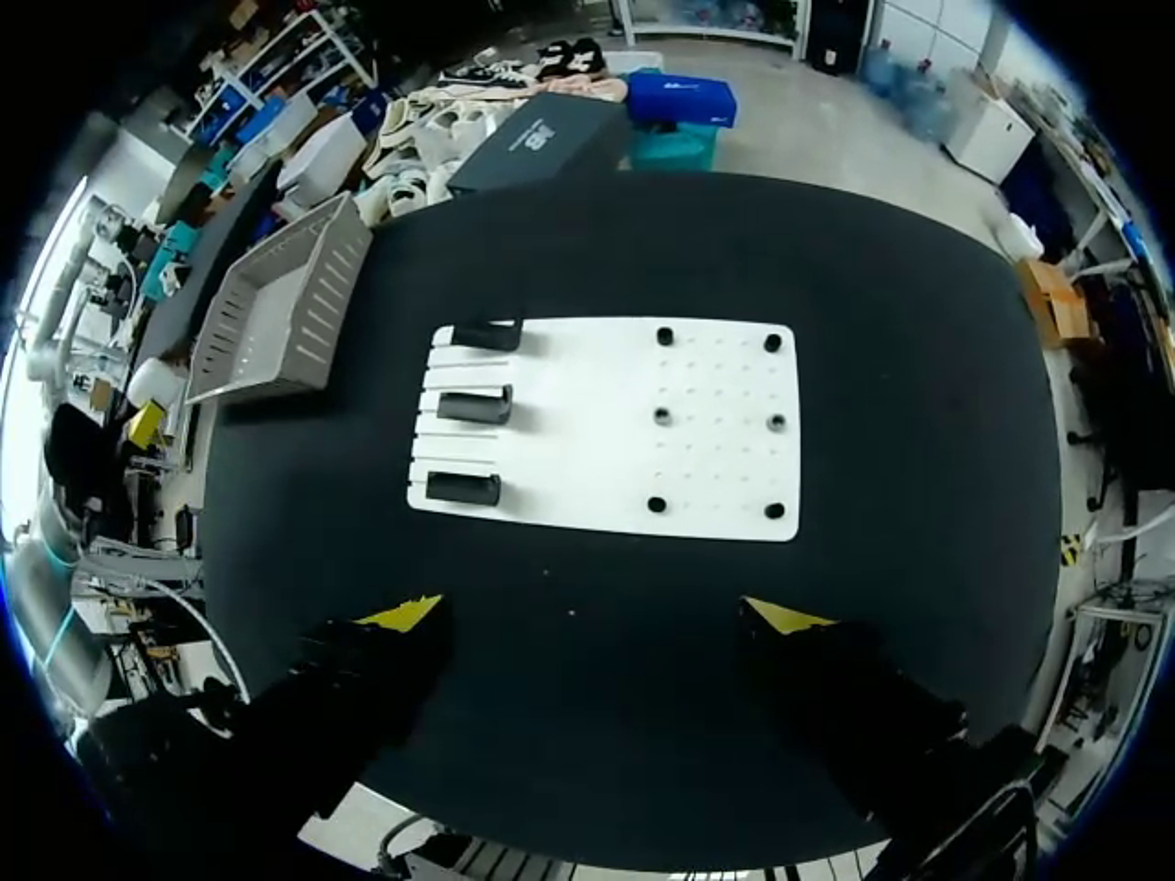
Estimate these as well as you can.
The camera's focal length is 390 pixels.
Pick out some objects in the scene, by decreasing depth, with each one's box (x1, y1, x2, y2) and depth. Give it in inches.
1. teal plastic bin: [630, 123, 718, 171], 32.8 in
2. shoe: [364, 132, 424, 180], 27.9 in
3. shoe: [387, 173, 428, 218], 23.9 in
4. dark gray box: [448, 94, 632, 196], 19.9 in
5. white perforated board: [408, 318, 800, 541], 10.4 in

